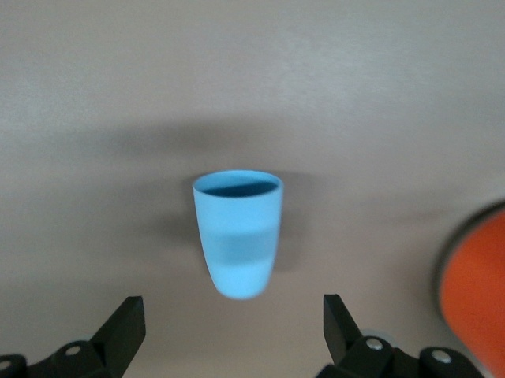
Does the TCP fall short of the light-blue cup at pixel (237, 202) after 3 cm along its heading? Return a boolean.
True
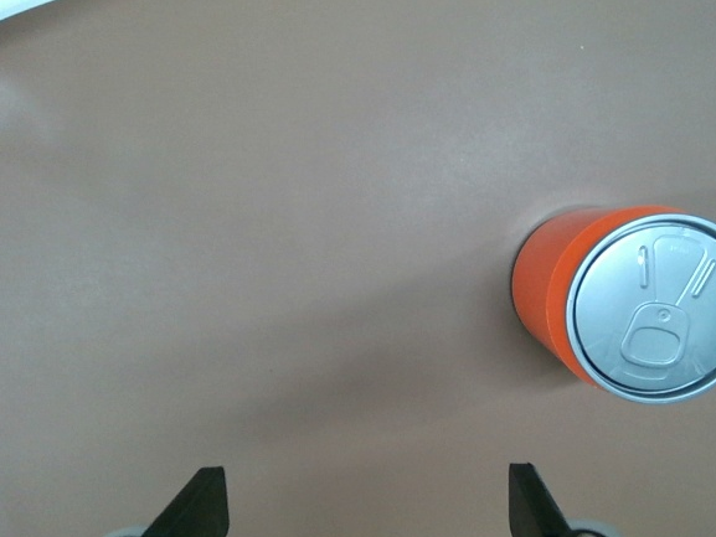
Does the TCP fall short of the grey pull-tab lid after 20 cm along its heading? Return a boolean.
True
